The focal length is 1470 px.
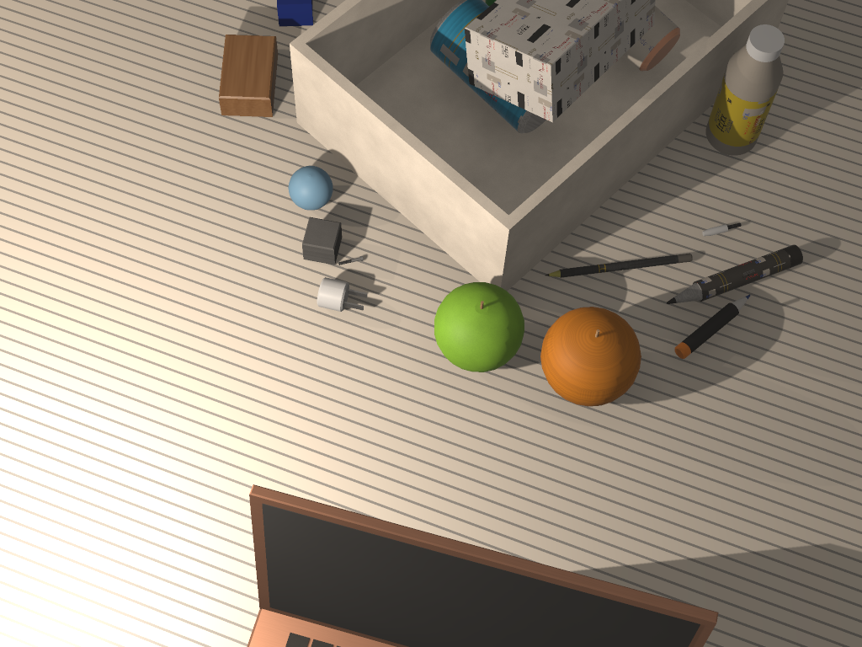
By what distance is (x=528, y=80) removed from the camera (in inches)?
49.33

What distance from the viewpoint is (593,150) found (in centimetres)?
122.4

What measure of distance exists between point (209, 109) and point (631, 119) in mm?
402

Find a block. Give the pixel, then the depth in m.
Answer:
(248, 76), 1.357 m

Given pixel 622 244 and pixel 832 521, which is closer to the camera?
pixel 832 521

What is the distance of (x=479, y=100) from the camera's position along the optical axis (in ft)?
4.543

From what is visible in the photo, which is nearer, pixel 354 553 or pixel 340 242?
pixel 354 553

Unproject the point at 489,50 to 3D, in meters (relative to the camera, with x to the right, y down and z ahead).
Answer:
(0.050, -0.234, 1.260)

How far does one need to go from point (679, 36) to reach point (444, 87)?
22.7cm

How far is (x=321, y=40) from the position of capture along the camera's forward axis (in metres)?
1.283

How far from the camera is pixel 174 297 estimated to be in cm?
128.6

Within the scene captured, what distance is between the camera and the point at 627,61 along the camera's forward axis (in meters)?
1.410

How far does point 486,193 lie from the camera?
4.394 ft

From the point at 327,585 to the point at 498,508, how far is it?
18.8 centimetres

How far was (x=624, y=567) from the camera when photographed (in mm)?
1188

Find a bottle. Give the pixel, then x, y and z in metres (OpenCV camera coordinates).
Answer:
[747,92], at (0.276, -0.202, 1.282)

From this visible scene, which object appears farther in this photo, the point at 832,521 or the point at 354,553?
the point at 832,521

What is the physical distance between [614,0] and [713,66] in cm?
11.5

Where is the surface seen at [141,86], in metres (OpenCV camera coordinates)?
(-0.273, -0.224, 1.385)
